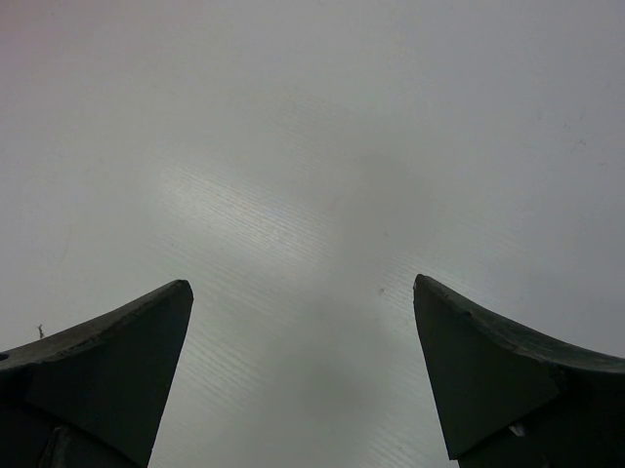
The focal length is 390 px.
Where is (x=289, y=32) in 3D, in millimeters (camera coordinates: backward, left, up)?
(-357, 23, 190)

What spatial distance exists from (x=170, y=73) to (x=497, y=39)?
0.977 feet

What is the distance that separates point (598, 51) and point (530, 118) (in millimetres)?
81

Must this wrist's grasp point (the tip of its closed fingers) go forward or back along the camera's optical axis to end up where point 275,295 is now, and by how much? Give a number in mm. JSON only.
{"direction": "forward", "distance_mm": 162}

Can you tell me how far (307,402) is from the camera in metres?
0.292

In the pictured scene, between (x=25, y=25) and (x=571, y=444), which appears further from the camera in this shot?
(x=25, y=25)

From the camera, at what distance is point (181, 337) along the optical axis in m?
0.139

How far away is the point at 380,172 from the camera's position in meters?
0.320

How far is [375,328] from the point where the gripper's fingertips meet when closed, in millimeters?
164

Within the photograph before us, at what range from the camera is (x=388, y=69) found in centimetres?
33.7

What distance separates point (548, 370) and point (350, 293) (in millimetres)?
242

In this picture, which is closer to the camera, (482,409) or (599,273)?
(482,409)

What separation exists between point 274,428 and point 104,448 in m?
0.226

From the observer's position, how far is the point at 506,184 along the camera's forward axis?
0.304 meters

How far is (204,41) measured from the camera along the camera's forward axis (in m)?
0.367

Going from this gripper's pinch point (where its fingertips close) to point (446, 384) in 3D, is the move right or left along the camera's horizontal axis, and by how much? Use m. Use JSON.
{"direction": "right", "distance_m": 0.044}

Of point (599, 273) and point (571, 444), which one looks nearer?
point (571, 444)

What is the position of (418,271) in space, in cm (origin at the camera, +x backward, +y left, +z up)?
(-30.0, -8.1, -2.7)

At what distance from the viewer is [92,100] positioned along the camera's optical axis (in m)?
0.371

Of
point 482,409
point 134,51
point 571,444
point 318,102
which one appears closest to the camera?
point 571,444

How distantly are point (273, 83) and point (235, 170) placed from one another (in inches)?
3.46

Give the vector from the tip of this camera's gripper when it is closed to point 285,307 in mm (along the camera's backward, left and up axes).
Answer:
(-159, 18, -37)

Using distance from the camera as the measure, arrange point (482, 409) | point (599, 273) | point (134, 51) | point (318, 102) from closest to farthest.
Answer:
point (482, 409), point (599, 273), point (318, 102), point (134, 51)

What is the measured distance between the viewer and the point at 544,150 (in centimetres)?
30.6

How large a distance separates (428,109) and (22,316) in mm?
395

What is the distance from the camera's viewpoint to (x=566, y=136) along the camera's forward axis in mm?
306

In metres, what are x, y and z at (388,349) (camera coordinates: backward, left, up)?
(-0.292, -0.056, -0.085)
